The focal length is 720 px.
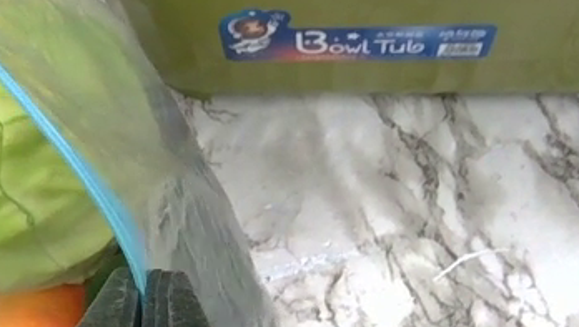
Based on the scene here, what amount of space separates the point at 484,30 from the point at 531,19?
1.9cm

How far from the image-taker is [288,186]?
1.298ft

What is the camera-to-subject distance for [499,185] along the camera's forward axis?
15.43 inches

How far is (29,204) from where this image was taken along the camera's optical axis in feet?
0.629

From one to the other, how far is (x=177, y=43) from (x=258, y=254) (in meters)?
0.118

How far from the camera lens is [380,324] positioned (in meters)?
0.363

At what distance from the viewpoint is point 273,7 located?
1.020 feet

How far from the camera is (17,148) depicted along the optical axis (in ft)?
0.618

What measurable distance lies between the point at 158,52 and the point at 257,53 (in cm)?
4.8

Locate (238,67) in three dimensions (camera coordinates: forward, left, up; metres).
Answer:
(0.360, 0.026, 0.048)

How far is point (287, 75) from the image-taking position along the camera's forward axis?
14.46 inches

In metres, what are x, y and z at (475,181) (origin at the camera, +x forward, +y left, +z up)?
(0.393, -0.095, -0.010)

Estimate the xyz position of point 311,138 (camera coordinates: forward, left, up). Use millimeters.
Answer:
(407, -11, 14)

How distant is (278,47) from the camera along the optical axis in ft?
1.118

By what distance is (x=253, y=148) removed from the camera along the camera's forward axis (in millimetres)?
406
